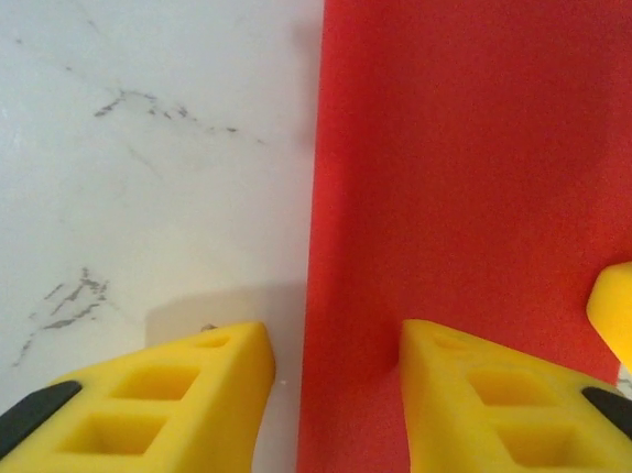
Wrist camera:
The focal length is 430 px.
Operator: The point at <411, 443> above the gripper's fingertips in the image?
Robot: no
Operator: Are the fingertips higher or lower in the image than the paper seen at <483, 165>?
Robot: lower
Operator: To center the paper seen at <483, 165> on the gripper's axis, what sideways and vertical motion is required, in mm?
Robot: 33mm right and 34mm up
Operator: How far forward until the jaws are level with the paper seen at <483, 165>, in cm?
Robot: approx. 2.0cm
